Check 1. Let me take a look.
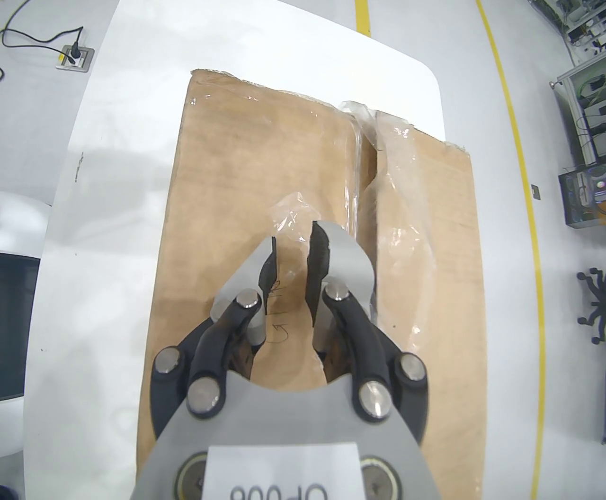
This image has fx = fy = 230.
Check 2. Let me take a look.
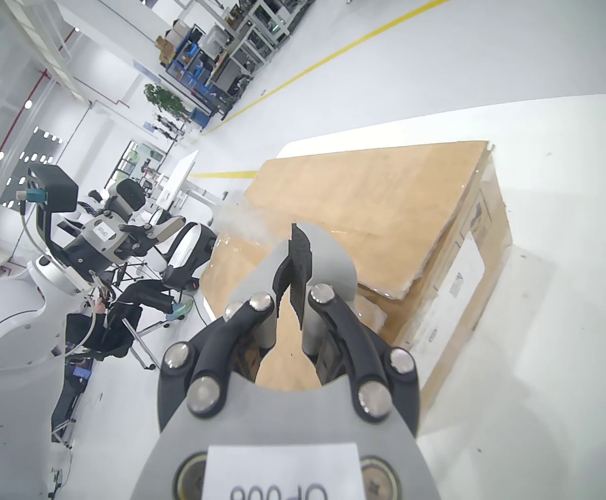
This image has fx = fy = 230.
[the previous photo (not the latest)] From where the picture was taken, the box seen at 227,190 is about 129 mm away.
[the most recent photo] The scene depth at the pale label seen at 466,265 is 154 mm.
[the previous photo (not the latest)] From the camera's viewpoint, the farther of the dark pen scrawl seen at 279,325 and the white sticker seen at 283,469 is the dark pen scrawl.
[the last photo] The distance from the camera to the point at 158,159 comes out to 6133 mm.
